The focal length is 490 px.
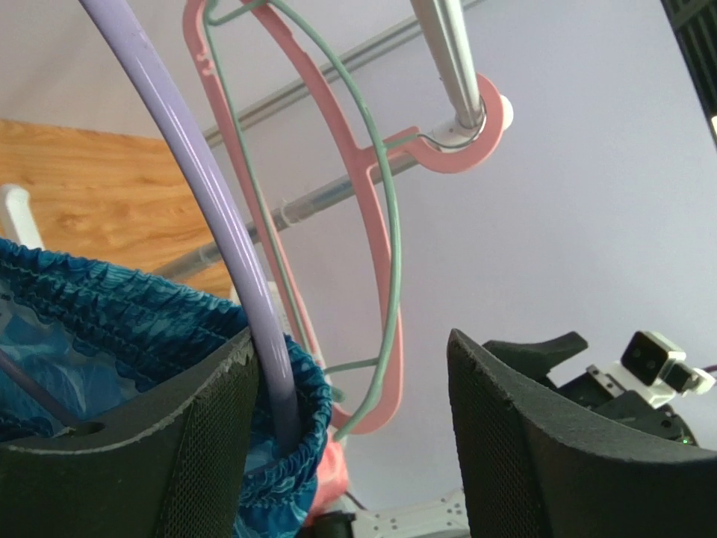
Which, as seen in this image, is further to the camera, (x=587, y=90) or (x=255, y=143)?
(x=255, y=143)

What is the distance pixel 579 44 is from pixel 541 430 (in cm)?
96.5

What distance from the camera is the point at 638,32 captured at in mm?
833

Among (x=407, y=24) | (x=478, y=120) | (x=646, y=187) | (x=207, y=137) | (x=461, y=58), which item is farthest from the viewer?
(x=207, y=137)

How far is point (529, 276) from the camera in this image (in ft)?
3.09

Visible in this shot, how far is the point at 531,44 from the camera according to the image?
0.88 m

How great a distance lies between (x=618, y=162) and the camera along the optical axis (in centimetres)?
87.1

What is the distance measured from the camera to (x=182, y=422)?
0.08 metres

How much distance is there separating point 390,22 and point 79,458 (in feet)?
3.33

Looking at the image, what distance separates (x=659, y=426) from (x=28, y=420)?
1.481ft

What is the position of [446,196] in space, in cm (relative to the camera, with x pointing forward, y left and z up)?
(96.0, -17.3, 14.2)

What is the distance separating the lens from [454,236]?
96.6cm

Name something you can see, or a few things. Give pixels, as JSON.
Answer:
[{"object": "hanger", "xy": [213, 190]}]

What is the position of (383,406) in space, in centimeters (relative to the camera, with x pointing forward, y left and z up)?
(49.6, -2.6, -14.1)

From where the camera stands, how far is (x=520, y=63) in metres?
0.89

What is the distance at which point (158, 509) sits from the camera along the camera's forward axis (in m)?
0.07

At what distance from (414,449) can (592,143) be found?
0.71 meters

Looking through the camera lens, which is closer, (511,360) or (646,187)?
(511,360)
